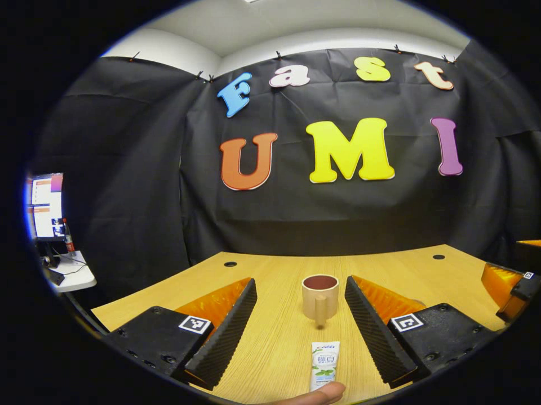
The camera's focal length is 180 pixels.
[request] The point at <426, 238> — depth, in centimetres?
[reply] approximately 53.0 cm
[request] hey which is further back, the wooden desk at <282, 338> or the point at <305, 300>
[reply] the point at <305, 300>
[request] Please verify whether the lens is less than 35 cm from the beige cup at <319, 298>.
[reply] yes
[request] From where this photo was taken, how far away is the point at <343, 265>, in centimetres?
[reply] approximately 53.9 cm
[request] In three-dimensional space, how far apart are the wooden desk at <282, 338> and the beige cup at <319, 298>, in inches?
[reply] approximately 4.6 in
